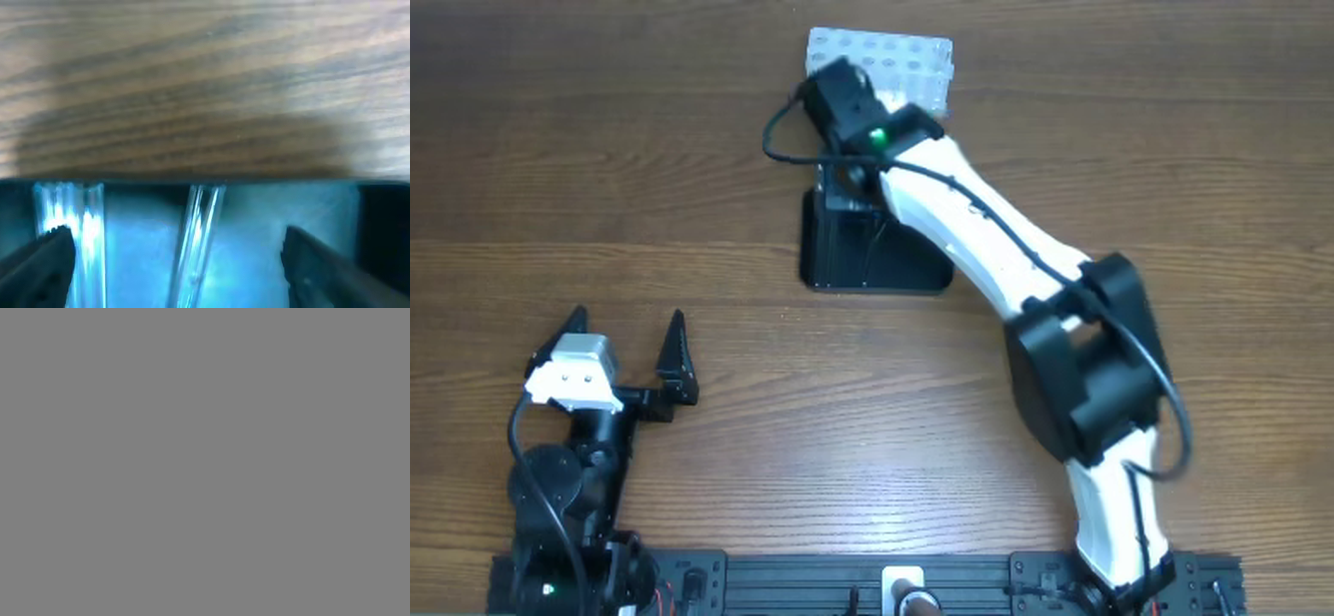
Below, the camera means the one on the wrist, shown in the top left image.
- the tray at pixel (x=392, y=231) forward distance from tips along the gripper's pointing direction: 3 centimeters.
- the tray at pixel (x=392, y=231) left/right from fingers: Right by 10 centimeters.
